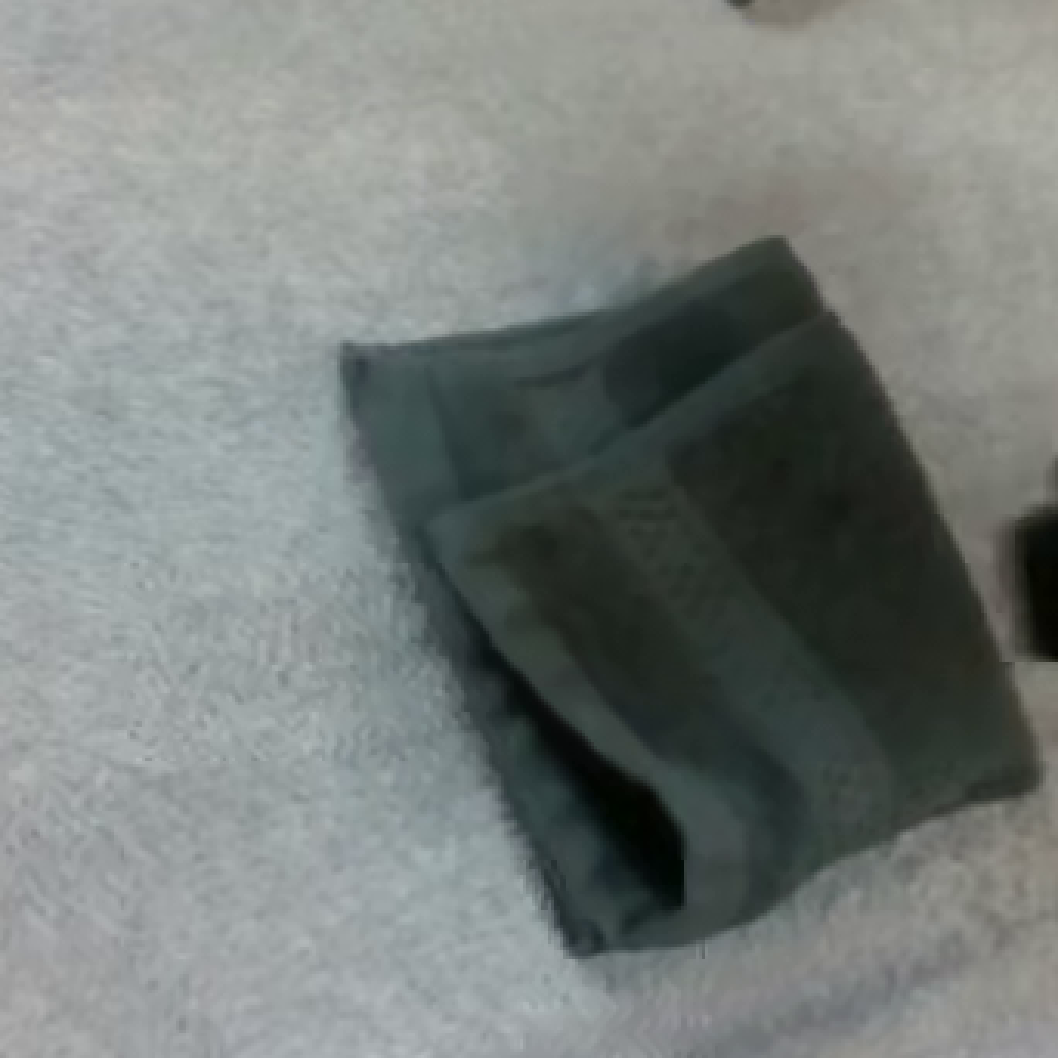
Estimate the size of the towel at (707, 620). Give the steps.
Real span ~ 15.1 cm
Edges: (579, 320), (814, 869)
Apparent span = sqrt((814 - 579)**2 + (869 - 320)**2) = 597 px
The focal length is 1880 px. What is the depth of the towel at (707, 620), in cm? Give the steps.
Distance = focal length * real span / apparent span = 1880 * 15.1 / 597 = 47.6 cm
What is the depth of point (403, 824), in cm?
42.2
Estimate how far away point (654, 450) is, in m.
0.47
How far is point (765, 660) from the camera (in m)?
0.47
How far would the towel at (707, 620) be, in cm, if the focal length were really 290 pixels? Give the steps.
Distance = focal length * real span / apparent span = 290 * 15.1 / 597 = 7.3 cm
